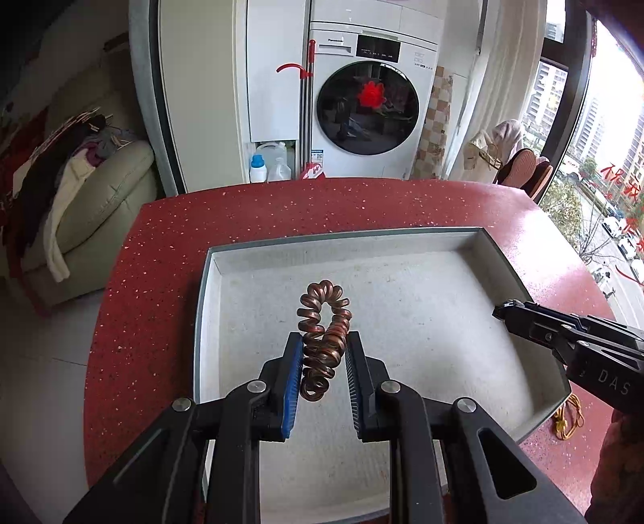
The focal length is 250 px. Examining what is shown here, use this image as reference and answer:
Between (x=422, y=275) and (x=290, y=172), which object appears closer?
(x=422, y=275)

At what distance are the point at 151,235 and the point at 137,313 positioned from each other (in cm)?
11.8

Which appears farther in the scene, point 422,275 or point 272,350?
point 422,275

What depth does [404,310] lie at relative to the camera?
0.680 ft

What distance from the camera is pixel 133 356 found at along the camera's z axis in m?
0.17

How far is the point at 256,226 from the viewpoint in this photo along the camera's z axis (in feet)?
0.89

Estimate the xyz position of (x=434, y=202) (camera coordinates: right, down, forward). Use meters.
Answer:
(0.163, -0.108, 0.330)

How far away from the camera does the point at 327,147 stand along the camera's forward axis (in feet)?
3.60

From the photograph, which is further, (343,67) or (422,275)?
(343,67)

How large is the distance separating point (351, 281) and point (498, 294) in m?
0.17

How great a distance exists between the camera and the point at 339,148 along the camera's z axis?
111.1 centimetres

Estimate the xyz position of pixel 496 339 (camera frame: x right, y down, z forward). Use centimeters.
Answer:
(16.4, 6.1, 19.1)

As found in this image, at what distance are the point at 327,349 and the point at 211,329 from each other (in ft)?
0.37

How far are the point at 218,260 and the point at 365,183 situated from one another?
9.48 inches

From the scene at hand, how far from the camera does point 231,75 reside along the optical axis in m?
0.56

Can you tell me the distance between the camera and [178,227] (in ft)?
0.88

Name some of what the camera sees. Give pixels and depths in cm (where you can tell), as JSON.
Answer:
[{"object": "coppery spiral hair tie", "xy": [324, 335]}, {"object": "tray", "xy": [209, 282], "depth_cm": 18.6}]

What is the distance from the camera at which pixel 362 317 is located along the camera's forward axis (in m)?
0.20
